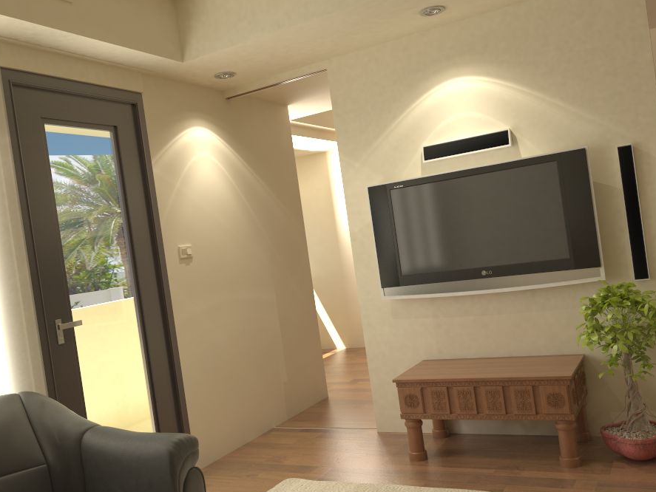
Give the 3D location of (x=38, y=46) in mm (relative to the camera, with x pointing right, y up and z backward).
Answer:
(-1538, 1057, -3480)

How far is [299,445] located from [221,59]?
2.62 metres

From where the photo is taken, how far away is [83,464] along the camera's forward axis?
2.83m

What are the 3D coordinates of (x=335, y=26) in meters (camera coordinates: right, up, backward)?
(0.04, 1.29, -3.85)

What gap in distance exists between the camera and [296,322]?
549cm

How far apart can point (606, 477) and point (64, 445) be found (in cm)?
259

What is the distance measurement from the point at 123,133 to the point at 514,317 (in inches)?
105

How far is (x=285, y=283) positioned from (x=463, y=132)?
2038mm

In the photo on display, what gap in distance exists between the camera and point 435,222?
162 inches

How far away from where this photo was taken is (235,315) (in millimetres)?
4778

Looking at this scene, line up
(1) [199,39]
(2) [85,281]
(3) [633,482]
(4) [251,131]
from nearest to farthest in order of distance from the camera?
(3) [633,482]
(2) [85,281]
(1) [199,39]
(4) [251,131]

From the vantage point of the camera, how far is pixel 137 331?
399cm

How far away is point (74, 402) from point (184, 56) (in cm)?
218

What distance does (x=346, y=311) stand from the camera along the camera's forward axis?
8261mm

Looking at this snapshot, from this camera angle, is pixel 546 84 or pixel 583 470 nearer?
pixel 583 470

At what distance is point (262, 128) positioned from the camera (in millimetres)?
5391

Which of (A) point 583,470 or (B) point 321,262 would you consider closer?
(A) point 583,470

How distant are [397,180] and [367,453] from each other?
1.75m

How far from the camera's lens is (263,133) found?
5403 mm

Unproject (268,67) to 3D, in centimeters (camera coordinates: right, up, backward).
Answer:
(-41, 123, -451)

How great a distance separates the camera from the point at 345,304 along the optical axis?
27.1ft

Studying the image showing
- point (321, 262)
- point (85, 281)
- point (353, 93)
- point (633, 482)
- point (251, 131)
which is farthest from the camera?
point (321, 262)

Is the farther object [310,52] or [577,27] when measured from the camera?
[310,52]
